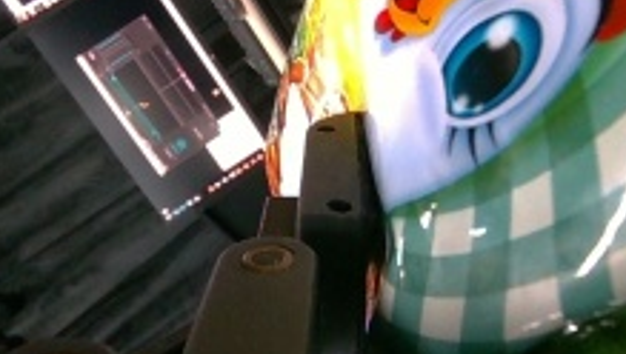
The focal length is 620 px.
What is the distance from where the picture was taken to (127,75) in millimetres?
1795

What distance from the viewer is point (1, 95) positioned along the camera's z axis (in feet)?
7.485

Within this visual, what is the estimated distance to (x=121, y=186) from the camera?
2398mm

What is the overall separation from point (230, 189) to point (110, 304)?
0.923m

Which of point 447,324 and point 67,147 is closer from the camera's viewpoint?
point 447,324

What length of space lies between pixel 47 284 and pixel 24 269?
9.8 cm

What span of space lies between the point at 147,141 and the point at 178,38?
311 mm

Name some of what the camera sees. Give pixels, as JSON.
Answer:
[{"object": "cartoon chicken", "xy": [527, 95]}]

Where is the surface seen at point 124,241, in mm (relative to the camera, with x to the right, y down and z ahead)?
(-717, 246, 2447)

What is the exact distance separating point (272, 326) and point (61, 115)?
7.991 ft

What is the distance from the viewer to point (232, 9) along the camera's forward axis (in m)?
1.576

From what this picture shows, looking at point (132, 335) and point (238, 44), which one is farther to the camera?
point (132, 335)

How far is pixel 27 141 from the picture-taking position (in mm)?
2324

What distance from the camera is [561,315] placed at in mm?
64

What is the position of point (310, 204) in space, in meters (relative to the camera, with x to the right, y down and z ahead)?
(0.000, 0.004, 0.088)

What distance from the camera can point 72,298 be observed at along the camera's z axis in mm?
2470

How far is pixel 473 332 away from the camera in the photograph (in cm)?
7.0

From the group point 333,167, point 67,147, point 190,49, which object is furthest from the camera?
point 67,147
